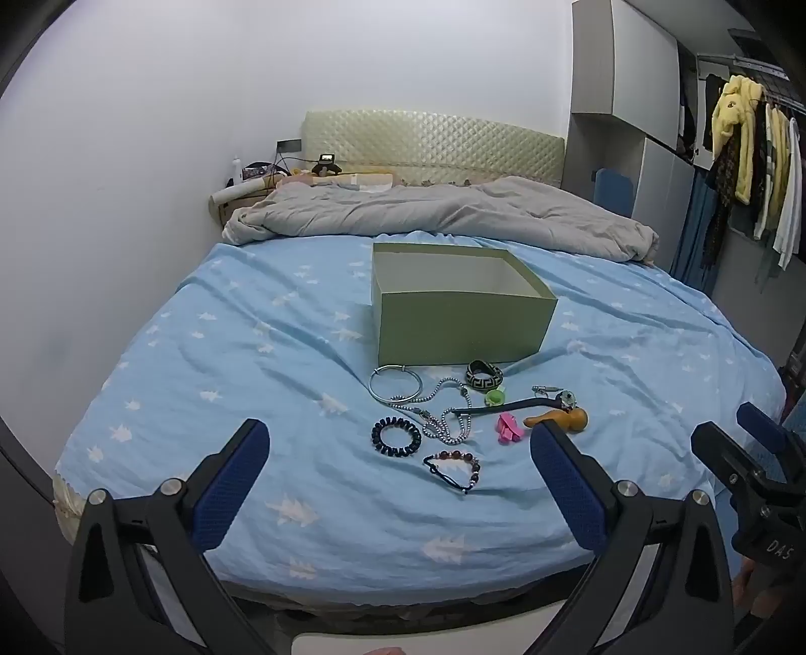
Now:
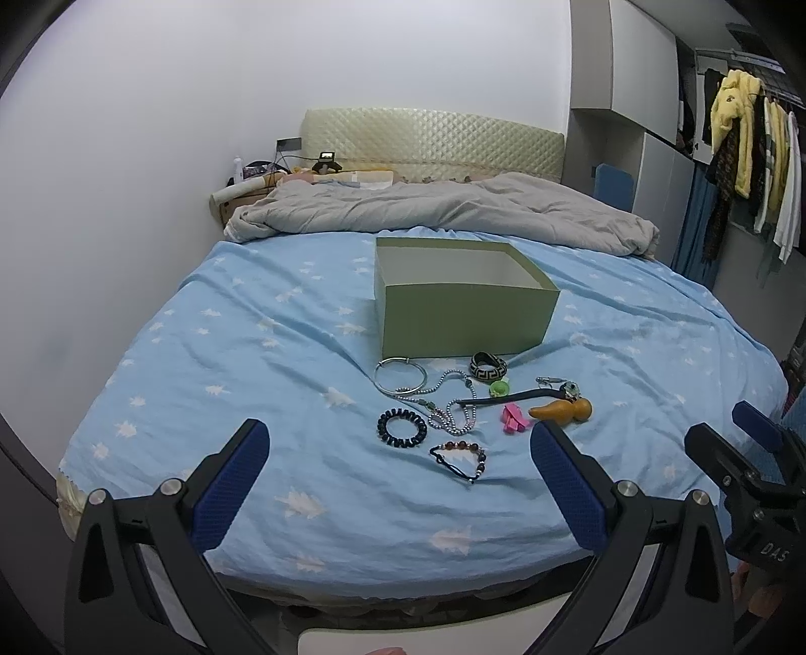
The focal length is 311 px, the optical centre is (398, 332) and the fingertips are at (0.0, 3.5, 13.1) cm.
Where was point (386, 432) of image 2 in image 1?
[380, 441]
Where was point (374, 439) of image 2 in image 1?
[368, 448]
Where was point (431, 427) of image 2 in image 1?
[425, 436]
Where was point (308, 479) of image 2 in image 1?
[301, 486]
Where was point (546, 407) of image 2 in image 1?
[542, 417]
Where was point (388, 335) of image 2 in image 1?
[384, 342]
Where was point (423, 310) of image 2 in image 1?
[419, 317]
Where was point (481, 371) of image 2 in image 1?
[476, 379]
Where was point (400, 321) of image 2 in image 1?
[396, 328]
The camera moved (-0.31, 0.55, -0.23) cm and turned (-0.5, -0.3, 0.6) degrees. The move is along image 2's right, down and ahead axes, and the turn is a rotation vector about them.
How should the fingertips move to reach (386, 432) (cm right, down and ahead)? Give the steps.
Same point in image 1: (380, 441)
Lens distortion: small
Corrected for the turn = (380, 441) rotated by (0.5, 0.3, -0.6) degrees = (383, 438)
Disparity in y = 438 - 432 = 6 px, too small to triangulate
Depth ≈ 29.8 cm
Right of the camera ≈ -1.2 cm
Down from the camera ≈ 10.0 cm
Offset = (right, down, depth) - fingertips = (-1.2, 10.0, 29.8) - (0.0, 3.5, 13.1) = (-1.2, 6.5, 16.7) cm
If I closed now, would that point be between the fingertips? no
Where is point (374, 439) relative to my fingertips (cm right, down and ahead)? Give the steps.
Same point in image 1: (368, 448)
Lens distortion: small
Corrected for the turn = (368, 448) rotated by (0.5, 0.3, -0.6) degrees = (371, 445)
Disparity in y = 445 - 439 = 6 px, too small to triangulate
Depth ≈ 29.5 cm
Right of the camera ≈ -2.4 cm
Down from the camera ≈ 10.7 cm
Offset = (right, down, depth) - fingertips = (-2.4, 10.7, 29.5) - (0.0, 3.5, 13.1) = (-2.4, 7.2, 16.4) cm
If I closed now, would that point be between the fingertips? no
